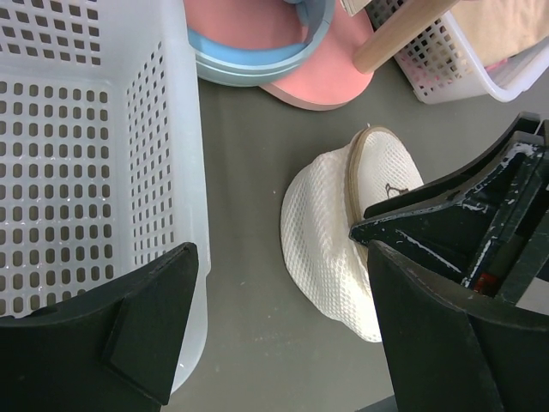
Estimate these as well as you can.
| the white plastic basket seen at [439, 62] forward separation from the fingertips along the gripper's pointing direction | 29.1 cm |
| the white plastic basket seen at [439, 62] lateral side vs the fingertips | Right |
